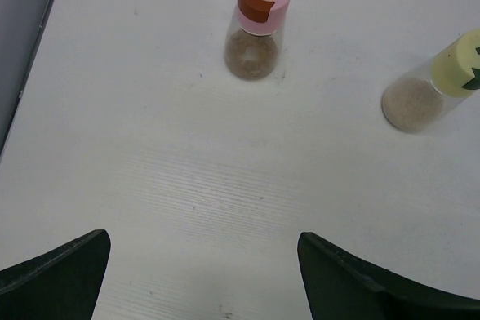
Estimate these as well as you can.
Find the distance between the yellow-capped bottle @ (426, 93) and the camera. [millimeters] 302 millimeters
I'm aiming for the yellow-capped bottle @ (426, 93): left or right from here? right
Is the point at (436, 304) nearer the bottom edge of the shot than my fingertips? yes
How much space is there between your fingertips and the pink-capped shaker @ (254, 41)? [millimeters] 230 millimeters
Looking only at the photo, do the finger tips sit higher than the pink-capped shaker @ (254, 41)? no
